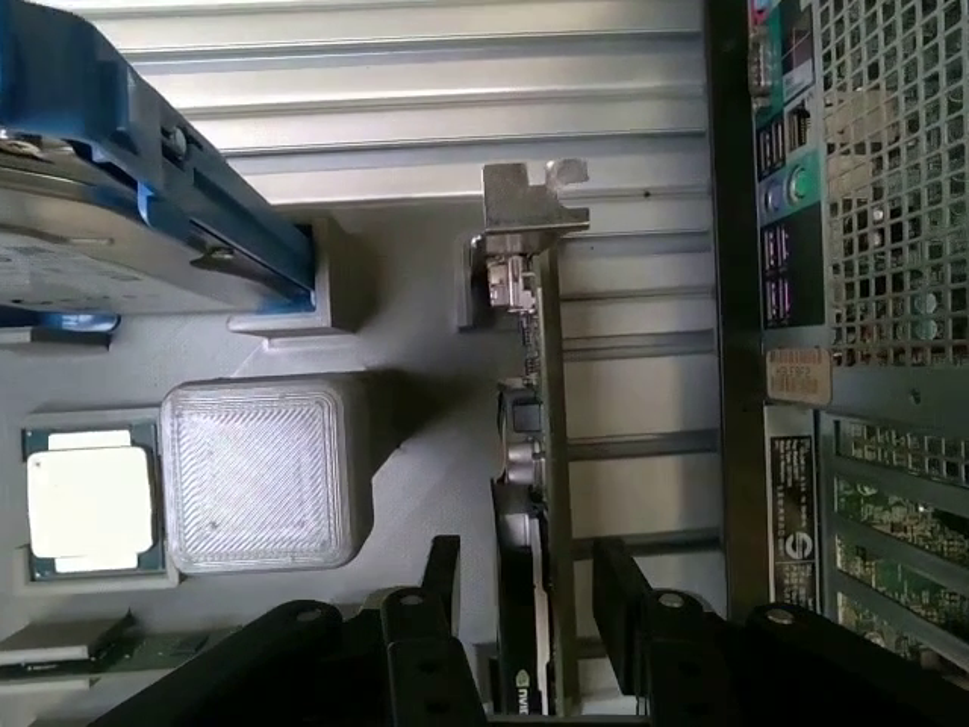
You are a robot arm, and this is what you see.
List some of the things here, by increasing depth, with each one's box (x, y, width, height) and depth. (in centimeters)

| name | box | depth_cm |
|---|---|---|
| clear plastic box | [160, 374, 214, 200] | 8.5 |
| blue hard drive caddy | [0, 0, 315, 330] | 9.7 |

